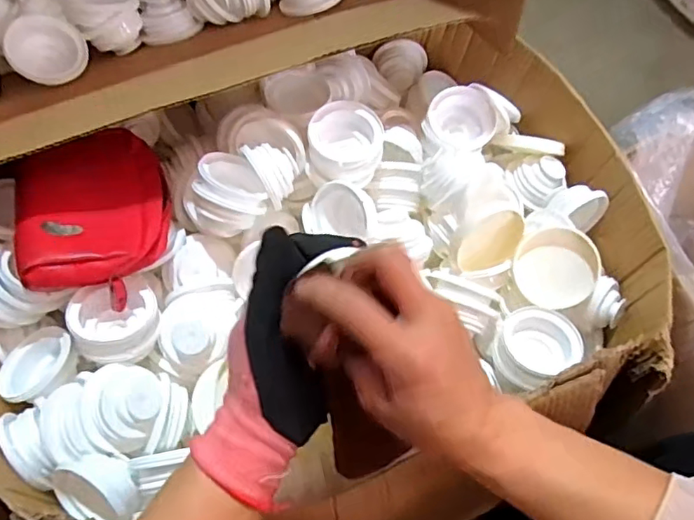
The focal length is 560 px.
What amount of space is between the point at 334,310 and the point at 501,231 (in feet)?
1.004

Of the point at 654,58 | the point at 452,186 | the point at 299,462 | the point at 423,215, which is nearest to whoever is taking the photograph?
the point at 299,462

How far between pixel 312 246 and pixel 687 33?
1.122 meters

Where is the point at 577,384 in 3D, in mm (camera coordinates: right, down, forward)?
(191, 103, 464)

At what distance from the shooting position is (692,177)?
0.732m

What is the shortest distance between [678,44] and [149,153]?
1057mm

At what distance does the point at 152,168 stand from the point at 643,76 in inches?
39.81

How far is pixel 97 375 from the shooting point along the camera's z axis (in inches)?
18.90

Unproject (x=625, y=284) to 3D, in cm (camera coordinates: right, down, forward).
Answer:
(27.9, 2.4, 56.1)

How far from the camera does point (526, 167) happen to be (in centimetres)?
61.5

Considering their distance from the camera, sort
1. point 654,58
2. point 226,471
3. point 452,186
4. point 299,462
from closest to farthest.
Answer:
point 226,471, point 299,462, point 452,186, point 654,58

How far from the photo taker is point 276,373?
1.037 feet

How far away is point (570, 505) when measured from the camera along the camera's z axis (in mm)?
298

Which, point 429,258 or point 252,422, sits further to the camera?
point 429,258

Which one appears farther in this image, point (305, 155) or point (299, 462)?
point (305, 155)

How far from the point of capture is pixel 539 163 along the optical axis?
0.610 m

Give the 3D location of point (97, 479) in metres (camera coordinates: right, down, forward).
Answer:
(-0.202, 0.178, 0.453)

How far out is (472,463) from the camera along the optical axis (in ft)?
1.003

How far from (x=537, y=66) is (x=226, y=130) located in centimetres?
35.3

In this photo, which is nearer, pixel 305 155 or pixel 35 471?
pixel 35 471

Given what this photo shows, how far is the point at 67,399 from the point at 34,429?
32mm

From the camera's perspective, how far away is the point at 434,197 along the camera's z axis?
573 millimetres

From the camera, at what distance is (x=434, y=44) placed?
72.6 centimetres
